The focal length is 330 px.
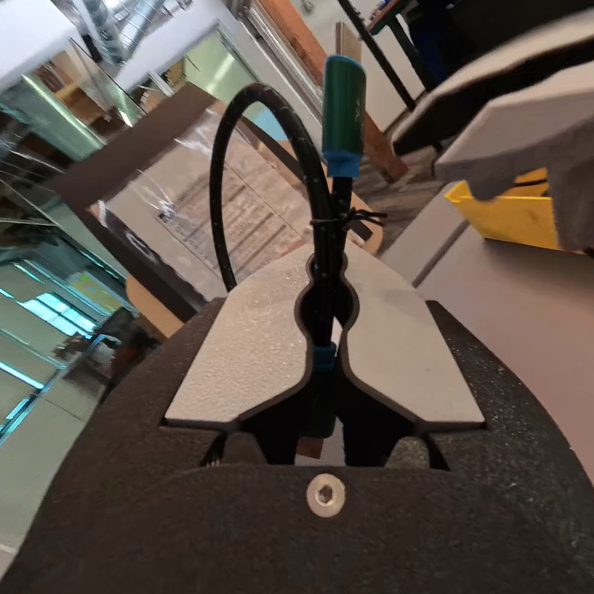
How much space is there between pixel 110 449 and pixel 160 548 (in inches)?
0.89

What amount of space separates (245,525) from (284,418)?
24 millimetres

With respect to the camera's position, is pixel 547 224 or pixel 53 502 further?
pixel 547 224

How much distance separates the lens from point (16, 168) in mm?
4706

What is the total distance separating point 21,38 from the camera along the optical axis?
209.1cm

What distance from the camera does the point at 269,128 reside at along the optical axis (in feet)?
13.365

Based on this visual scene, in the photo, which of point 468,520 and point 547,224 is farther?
point 547,224

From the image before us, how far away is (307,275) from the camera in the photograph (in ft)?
0.343

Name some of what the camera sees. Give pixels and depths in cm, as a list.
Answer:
- grey table [572,341]: 31.5 cm
- green plug [343,105]: 8.7 cm
- yellow bin [509,214]: 39.6 cm

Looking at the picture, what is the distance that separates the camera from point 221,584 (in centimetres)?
4.6

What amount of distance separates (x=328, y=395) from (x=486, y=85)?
0.389 ft

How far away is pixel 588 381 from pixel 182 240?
498mm

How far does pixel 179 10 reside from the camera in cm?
331.9

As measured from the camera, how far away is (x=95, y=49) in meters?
2.836

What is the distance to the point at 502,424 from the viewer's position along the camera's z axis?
6.2 cm

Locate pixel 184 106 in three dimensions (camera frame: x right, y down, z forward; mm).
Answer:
(-175, -312, 519)

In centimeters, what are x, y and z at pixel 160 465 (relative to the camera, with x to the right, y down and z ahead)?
(-2.2, 2.8, 6.2)
